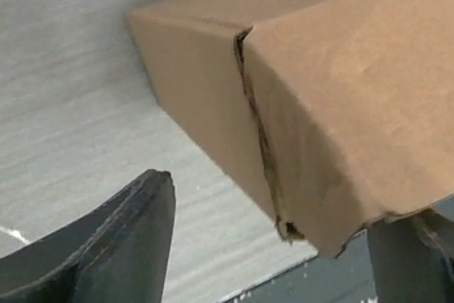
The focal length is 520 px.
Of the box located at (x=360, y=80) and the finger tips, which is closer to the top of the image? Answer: The box located at (x=360, y=80)
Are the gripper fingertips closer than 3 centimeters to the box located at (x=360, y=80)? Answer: No
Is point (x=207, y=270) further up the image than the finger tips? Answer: No
